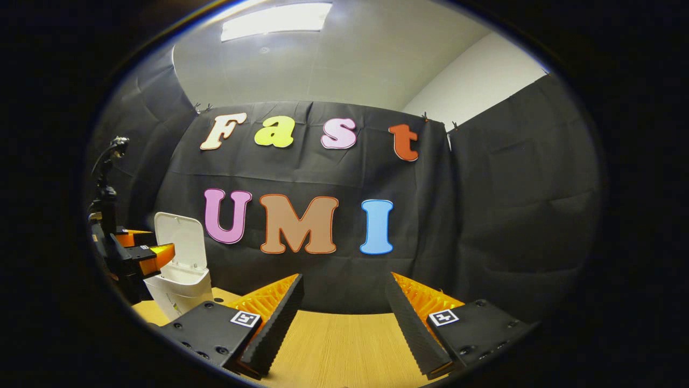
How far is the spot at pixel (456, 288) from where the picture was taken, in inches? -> 31.3 inches
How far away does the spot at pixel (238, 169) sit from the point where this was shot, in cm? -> 80.4 centimetres
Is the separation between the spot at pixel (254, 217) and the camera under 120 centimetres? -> yes
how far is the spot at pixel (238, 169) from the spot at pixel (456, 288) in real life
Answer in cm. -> 145.3 centimetres
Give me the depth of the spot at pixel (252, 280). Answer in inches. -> 29.8 inches
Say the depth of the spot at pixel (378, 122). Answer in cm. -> 99.4 centimetres
